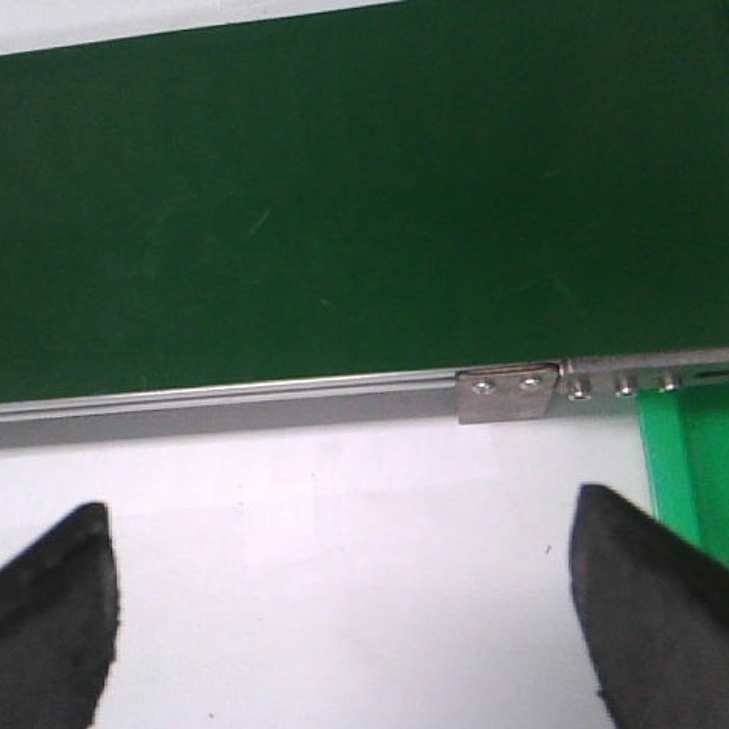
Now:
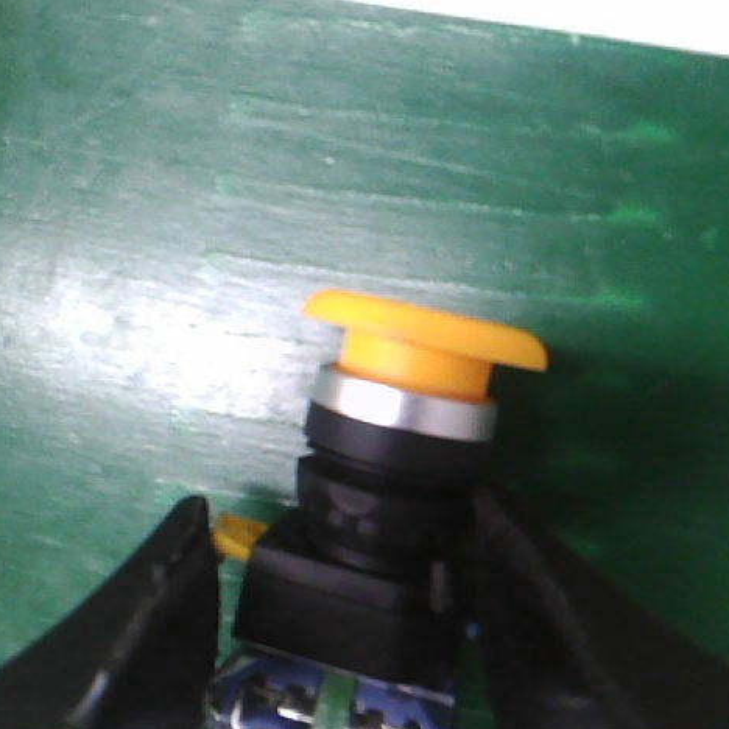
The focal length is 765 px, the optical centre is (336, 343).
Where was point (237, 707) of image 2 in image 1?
on the gripper
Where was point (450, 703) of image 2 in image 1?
on the gripper
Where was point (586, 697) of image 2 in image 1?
on the gripper
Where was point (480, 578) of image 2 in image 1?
on the gripper
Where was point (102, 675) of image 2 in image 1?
on the gripper
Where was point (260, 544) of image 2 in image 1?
on the gripper
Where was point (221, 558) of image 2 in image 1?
on the gripper
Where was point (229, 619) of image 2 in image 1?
on the gripper
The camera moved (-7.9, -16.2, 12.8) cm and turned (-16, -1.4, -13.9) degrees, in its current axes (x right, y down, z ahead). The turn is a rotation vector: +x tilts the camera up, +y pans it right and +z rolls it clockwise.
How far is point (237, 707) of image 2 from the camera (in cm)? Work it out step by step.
Match in image 1: it moves with the camera, so can't triangulate
Depth by eye ≈ 7.5 cm
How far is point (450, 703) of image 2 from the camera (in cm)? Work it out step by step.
Match in image 1: it moves with the camera, so can't triangulate
Depth by eye ≈ 8.6 cm
